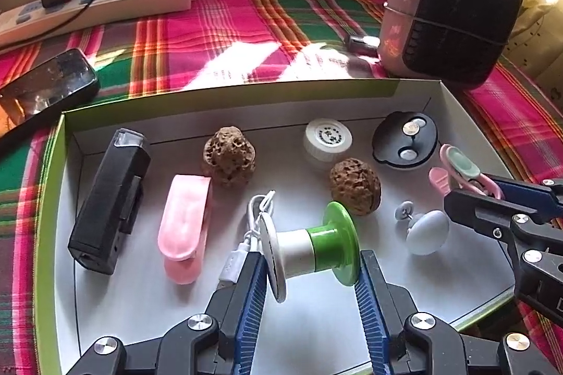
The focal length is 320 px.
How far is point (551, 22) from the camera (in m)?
0.48
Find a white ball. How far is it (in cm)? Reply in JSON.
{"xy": [426, 237], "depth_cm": 14.8}
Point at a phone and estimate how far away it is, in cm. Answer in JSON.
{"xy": [67, 84], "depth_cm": 17.3}
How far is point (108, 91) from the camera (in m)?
0.19
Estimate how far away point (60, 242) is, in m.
0.11
